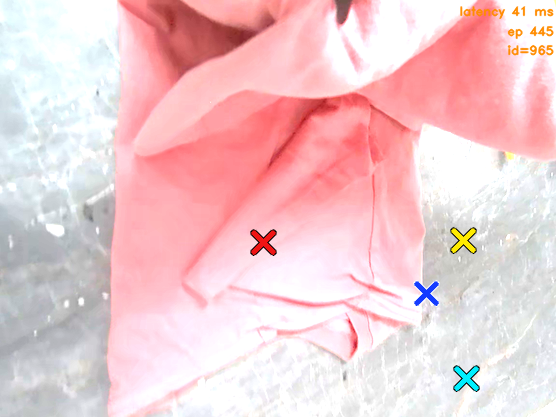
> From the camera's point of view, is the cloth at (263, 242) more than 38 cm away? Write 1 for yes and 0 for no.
0
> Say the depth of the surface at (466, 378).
Around 38.2 cm
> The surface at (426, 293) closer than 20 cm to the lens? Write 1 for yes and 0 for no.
0
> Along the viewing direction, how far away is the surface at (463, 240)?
Around 34.3 cm
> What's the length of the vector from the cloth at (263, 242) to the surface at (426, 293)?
Around 20.0 cm
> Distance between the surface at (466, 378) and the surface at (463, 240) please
Around 16.9 cm
